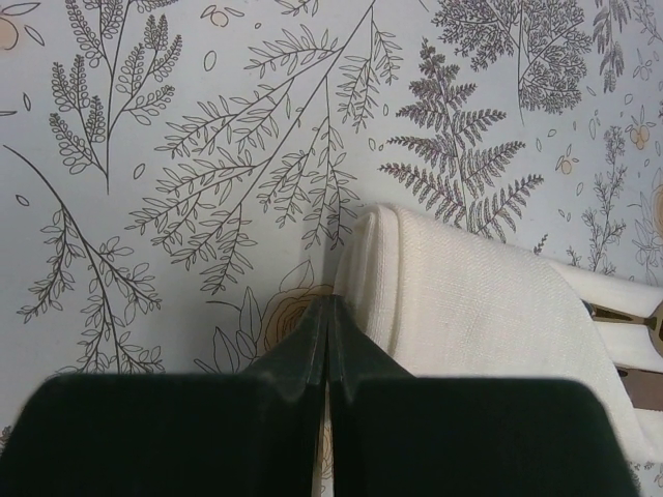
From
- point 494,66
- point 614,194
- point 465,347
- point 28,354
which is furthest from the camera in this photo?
point 614,194

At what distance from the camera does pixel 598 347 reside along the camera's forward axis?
177 mm

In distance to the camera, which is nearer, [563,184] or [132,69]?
[132,69]

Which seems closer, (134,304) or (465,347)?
(134,304)

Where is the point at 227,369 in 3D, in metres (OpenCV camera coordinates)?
(-0.036, 0.040, 0.140)

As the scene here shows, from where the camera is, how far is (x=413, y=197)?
173mm

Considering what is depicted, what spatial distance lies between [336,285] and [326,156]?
0.164ft

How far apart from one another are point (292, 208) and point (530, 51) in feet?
0.503

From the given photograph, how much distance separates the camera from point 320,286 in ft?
0.508

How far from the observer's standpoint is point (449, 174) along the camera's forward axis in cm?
18.1

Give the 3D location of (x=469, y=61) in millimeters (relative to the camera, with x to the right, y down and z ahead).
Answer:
(65, -90, 189)

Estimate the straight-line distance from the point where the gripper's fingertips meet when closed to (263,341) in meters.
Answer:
0.026

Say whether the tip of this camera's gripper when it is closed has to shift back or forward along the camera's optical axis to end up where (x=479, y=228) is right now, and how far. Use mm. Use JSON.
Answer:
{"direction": "forward", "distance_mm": 36}

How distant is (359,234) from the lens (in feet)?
0.483

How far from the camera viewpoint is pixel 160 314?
133mm

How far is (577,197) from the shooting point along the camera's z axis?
0.212 m

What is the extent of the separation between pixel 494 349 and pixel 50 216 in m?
0.160

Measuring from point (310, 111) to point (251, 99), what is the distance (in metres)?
0.023

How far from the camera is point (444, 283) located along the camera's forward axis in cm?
14.8

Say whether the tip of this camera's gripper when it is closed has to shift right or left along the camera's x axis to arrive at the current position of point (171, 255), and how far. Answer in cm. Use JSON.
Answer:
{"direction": "left", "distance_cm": 5.2}

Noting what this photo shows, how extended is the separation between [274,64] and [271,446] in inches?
5.69

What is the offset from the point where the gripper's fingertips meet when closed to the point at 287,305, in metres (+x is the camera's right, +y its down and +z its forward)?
(-0.015, 0.000, 0.001)

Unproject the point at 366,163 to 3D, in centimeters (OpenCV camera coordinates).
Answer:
(1.4, -3.6, 16.5)

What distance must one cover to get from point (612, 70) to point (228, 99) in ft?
0.719

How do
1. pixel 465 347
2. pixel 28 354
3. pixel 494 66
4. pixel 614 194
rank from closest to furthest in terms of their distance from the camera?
1. pixel 28 354
2. pixel 465 347
3. pixel 494 66
4. pixel 614 194

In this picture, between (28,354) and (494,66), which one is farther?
(494,66)

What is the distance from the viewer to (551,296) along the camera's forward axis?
0.554ft
